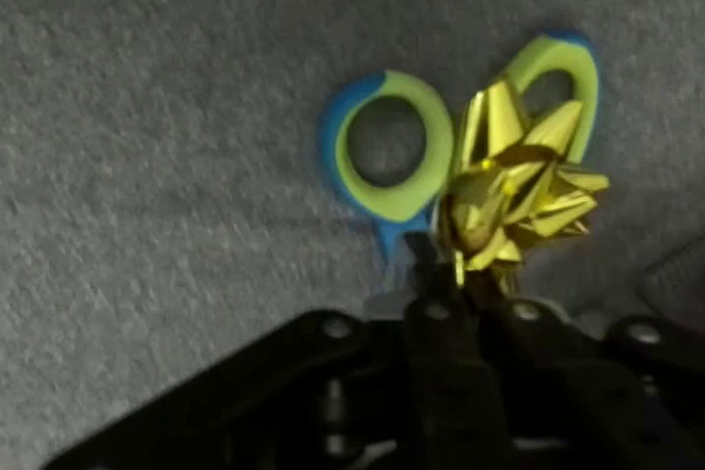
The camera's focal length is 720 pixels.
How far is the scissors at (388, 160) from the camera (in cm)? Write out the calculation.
Actual size ≈ 4.2 cm
Edge pixels: (340, 194), (451, 118)
Size in pixels = √((451 − 340)² + (194 − 118)²) = 135 px
Depth = focal length × actual size / size in pixels = 720 × 4.2 / 135 = 22.4 cm
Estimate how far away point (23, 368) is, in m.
0.253
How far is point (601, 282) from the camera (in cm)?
27.4
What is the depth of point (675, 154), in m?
0.252
